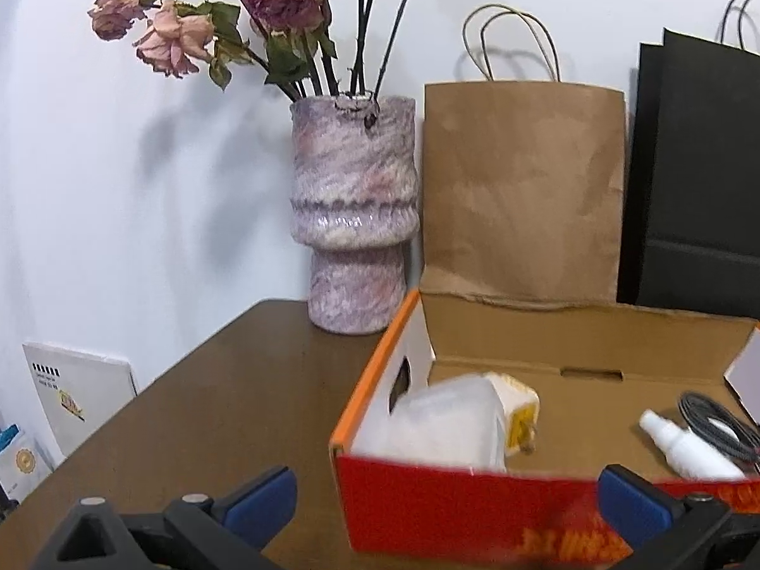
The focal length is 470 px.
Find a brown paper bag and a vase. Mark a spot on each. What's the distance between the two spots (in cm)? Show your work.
Brown paper bag: at (522, 163), depth ≈ 42.9 cm
Vase: at (354, 155), depth ≈ 39.2 cm
Offset in the image plane ≈ 15.7 cm
Depth offset = 42.9 - 39.2 = 3.7 cm
Total distance = √(offset in the image plane² + depth offset²) = √(15.7² + 3.7²) = 16.1 cm
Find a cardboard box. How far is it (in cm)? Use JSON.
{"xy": [596, 363], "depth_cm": 41.5}
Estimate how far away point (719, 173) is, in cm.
35.3
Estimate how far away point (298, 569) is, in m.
0.221
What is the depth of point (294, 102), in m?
0.387
